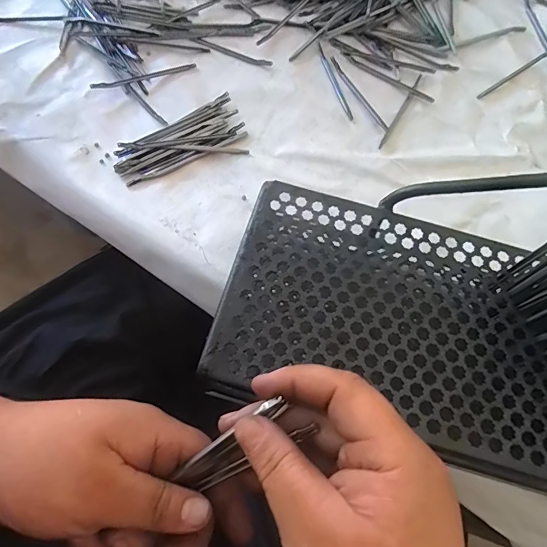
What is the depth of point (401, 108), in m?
0.455
